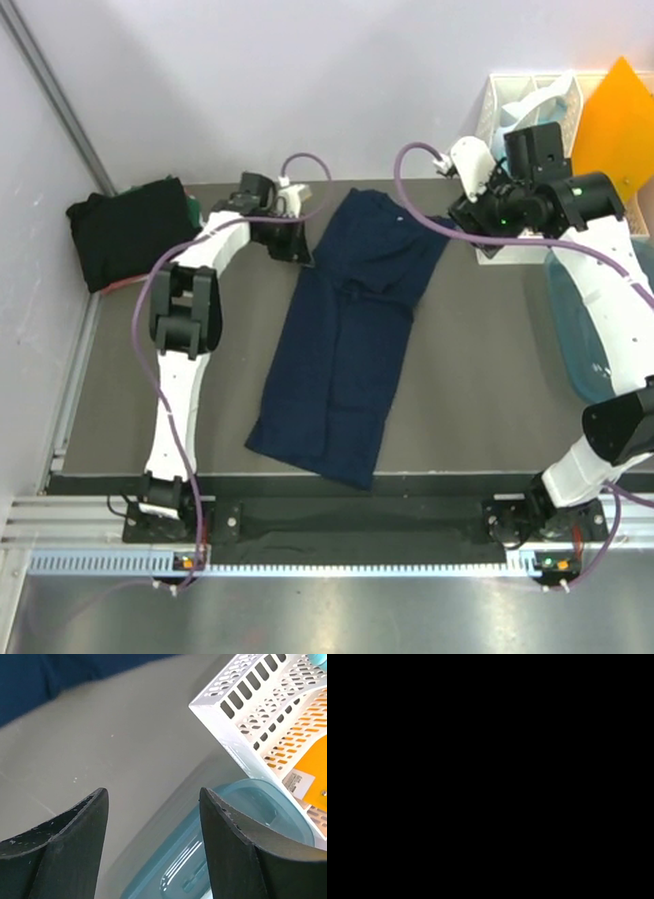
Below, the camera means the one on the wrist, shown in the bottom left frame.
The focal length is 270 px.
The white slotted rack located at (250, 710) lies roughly 0.366m from the fingertips.
